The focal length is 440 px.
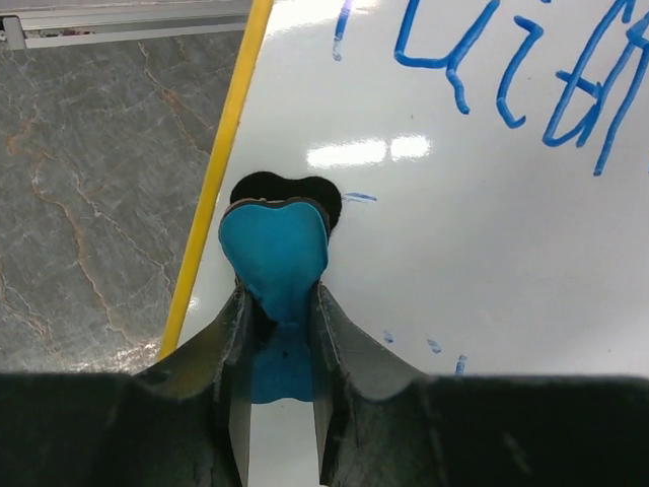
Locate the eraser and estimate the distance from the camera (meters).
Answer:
[274, 249], 0.131 meters

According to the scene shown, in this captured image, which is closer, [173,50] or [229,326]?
[229,326]

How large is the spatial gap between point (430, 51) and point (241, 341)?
10.9 centimetres

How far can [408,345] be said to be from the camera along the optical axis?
17.5cm

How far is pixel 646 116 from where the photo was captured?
6.49 inches

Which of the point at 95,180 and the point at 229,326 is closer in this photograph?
the point at 229,326

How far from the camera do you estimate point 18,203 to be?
23.1cm

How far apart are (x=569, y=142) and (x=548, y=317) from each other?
6.9 centimetres

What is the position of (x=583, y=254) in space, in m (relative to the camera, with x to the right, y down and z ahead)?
(0.100, 0.004, 0.178)

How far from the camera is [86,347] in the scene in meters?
0.217

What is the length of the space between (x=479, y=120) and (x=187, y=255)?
110 millimetres

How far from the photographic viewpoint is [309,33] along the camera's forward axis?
133 mm

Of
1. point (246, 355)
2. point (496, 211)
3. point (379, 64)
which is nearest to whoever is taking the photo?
point (246, 355)

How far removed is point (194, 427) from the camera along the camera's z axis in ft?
0.160

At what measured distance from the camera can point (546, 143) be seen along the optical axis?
0.160 meters

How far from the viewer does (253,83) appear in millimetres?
134

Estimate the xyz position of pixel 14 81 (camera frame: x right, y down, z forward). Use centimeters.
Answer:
(-19.3, -10.1, 25.6)

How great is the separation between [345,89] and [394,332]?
0.301ft
